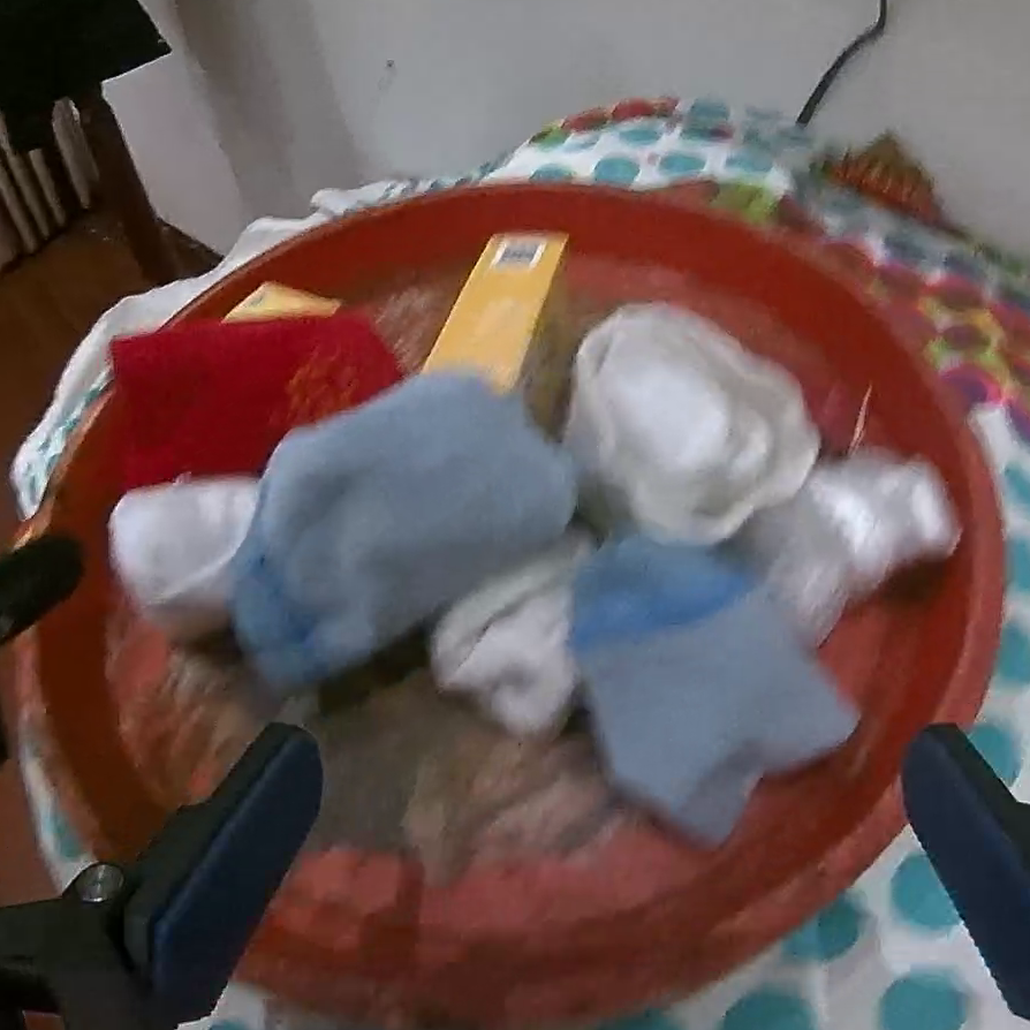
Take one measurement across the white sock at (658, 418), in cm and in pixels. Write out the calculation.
Actual size ≈ 6.4 cm
Edges: (572, 394), (815, 463)
Apparent size = √((815 − 572)² + (463 − 394)²) = 253 px
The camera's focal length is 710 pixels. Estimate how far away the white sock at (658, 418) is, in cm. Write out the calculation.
Distance = focal length × actual size / apparent size = 710 × 6.4 / 253 = 18.0 cm
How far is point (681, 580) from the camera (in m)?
0.159
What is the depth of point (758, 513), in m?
0.182
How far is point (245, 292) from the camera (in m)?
0.273
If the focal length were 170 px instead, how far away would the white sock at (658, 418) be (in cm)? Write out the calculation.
Distance = focal length × actual size / apparent size = 170 × 6.4 / 253 = 4.3 cm
